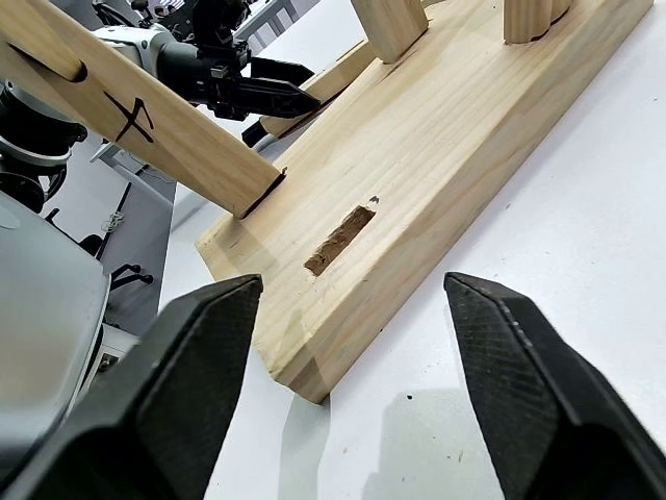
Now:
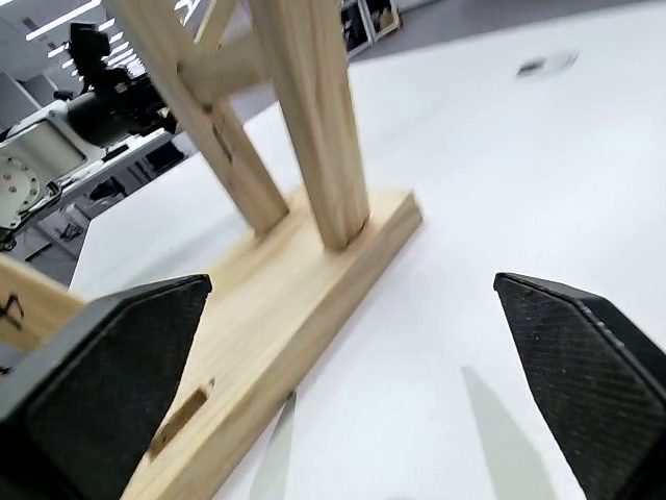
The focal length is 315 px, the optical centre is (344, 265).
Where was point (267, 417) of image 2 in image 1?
[447, 241]
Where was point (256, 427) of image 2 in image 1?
[435, 251]
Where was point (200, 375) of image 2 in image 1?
[354, 195]
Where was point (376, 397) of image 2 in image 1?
[629, 207]
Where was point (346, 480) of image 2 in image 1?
[597, 302]
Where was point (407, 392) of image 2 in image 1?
out of view
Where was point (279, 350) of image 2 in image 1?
[471, 150]
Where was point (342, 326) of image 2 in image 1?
[542, 138]
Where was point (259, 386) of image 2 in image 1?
[445, 197]
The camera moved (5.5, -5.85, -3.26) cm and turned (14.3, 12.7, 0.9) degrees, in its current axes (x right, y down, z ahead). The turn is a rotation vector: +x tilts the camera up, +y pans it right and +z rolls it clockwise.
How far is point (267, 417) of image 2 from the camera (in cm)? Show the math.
Match in image 1: (447, 241)
Lens distortion: small
Corrected for the turn = (447, 241) rotated by (-14.3, -12.7, -0.9) degrees = (374, 319)
Parallax in x = 374 − 267 = 107 px
Pixels from centre = 374 − 344 = 30 px
Depth = (focal length × move right − pixels from centre × move ahead) ÷ parallax = (315 × 5.5 − 30 × (-3.26)) ÷ 107 = (1732.5 − (-97.8)) ÷ 107 = 1830.3 ÷ 107 = 17.1 cm
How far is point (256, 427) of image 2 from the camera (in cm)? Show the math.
Match in image 1: (435, 251)
Lens distortion: small
Corrected for the turn = (435, 251) rotated by (-14.3, -12.7, -0.9) degrees = (364, 329)
Parallax in x = 364 − 256 = 108 px
Pixels from centre = 364 − 344 = 20 px
Depth = (focal length × move right − pixels from centre × move ahead) ÷ parallax = (315 × 5.5 − 20 × (-3.26)) ÷ 108 = (1732.5 − (-65.2)) ÷ 108 = 1797.7 ÷ 108 = 16.6 cm
